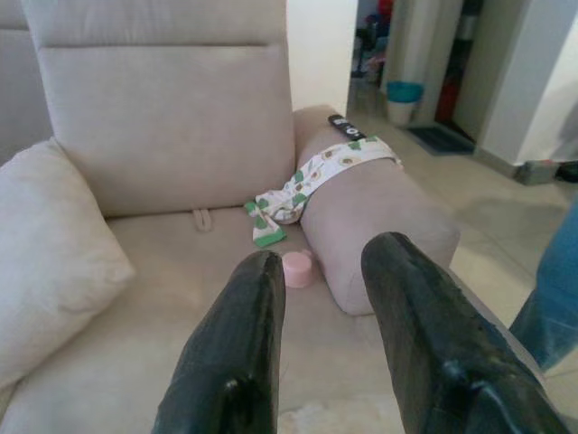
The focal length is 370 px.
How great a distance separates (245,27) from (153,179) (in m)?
0.42

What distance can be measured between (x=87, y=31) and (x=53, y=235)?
484 millimetres

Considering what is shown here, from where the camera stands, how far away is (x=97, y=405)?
52.6cm

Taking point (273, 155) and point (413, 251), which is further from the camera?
point (273, 155)

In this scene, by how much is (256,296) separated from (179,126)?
2.882 feet

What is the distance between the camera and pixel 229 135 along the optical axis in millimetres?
906

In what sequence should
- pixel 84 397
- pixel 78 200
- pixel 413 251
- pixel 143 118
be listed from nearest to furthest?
1. pixel 413 251
2. pixel 84 397
3. pixel 78 200
4. pixel 143 118

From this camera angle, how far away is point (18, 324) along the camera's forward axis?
529mm

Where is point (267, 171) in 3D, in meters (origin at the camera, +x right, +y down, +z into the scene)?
(-0.060, -0.119, 0.947)

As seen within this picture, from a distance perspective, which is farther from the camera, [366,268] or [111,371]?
[111,371]

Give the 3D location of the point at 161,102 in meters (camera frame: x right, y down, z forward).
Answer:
(-0.305, -0.270, 0.862)

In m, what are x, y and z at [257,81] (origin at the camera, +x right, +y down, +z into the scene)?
(-0.082, -0.333, 0.901)

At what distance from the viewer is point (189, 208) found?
36.85 inches

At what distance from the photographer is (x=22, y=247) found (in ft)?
1.93

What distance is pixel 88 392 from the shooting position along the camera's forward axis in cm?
53.9

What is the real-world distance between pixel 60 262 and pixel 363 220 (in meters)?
0.51

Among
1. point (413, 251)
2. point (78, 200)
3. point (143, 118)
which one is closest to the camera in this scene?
point (413, 251)

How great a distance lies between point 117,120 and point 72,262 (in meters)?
0.42

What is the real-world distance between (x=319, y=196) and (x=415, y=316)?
0.77 metres

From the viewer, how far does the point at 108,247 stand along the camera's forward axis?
1.957 ft

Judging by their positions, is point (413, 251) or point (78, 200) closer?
point (413, 251)

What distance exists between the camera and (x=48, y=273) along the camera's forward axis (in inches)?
21.52

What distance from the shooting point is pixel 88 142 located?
0.85 m
